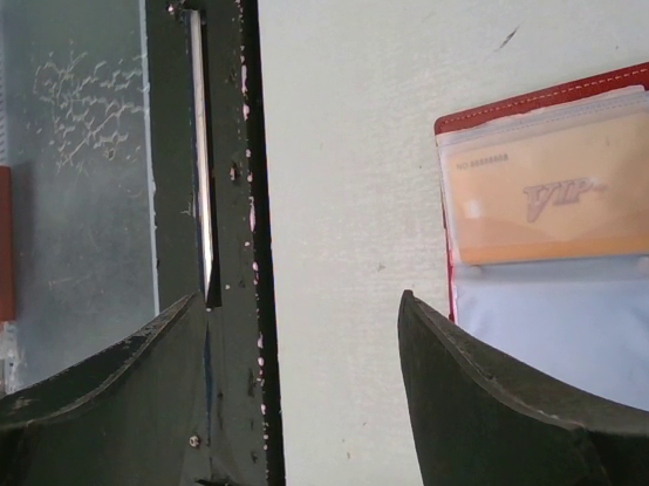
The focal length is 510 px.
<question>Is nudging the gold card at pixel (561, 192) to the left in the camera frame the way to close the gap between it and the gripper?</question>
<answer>yes</answer>
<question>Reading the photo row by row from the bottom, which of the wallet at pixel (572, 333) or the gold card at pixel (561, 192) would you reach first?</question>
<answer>the wallet</answer>
